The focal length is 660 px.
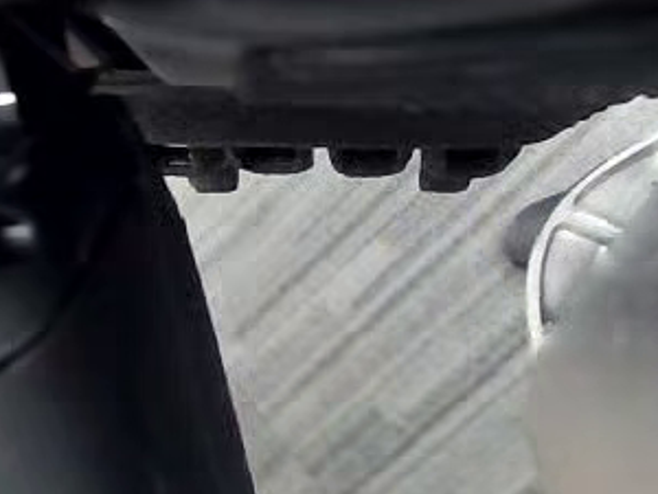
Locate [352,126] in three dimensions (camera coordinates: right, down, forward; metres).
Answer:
(0.003, -0.016, 0.090)

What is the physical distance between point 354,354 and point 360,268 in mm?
78

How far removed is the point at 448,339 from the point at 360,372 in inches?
3.27

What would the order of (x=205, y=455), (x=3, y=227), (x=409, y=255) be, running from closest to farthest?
(x=3, y=227) < (x=205, y=455) < (x=409, y=255)

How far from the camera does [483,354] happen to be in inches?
22.89

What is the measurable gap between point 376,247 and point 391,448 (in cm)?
18.2

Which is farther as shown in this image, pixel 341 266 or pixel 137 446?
pixel 341 266

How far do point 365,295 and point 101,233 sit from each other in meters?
0.560

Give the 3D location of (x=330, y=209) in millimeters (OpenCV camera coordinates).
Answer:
(0, -34, 626)

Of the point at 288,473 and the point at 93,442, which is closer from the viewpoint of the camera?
the point at 93,442

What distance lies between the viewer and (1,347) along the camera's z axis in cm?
4.5

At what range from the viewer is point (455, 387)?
0.584 meters

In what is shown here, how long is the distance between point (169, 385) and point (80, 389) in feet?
0.040

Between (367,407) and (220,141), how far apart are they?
530 millimetres

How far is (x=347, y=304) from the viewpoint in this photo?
0.612m

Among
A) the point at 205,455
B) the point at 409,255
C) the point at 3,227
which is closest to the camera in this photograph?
the point at 3,227

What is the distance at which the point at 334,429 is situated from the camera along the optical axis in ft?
1.974

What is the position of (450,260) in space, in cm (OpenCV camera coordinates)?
(10.5, 1.3, 59.6)

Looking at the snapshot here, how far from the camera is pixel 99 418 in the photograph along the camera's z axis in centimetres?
5.2

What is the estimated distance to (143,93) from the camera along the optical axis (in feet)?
0.232

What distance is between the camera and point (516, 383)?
57.3 centimetres

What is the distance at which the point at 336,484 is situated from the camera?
1.953 ft

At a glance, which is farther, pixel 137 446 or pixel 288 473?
pixel 288 473
